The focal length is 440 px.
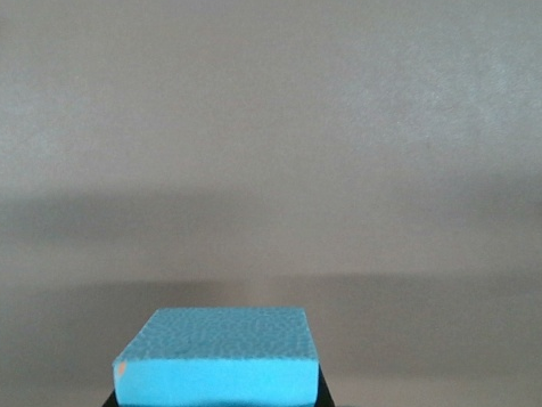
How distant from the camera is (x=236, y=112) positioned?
253 mm

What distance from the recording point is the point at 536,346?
0.266m

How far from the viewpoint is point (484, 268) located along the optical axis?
26.1cm

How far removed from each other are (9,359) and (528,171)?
0.336 metres

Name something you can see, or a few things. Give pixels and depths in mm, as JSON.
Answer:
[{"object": "light blue block", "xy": [215, 382], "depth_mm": 116}]

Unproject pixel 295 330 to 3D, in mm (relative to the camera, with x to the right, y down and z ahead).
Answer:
(8, 41, 141)

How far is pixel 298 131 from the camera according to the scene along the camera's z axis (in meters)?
0.254

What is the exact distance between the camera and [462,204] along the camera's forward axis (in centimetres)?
25.7

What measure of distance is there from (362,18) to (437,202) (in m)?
0.111

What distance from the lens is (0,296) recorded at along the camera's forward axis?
26.7cm

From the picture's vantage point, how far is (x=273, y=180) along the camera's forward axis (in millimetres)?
257

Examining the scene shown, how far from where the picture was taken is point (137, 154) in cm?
25.6

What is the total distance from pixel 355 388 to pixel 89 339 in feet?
0.555

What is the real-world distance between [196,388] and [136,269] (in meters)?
0.161

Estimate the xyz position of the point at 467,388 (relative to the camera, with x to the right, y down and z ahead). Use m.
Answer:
(0.120, 0.113, 0.269)
